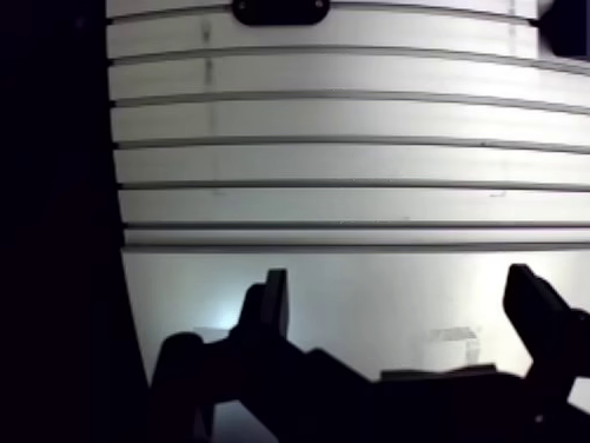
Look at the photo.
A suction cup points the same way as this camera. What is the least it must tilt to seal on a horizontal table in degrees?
17°

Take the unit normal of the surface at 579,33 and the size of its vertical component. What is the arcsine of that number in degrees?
9°

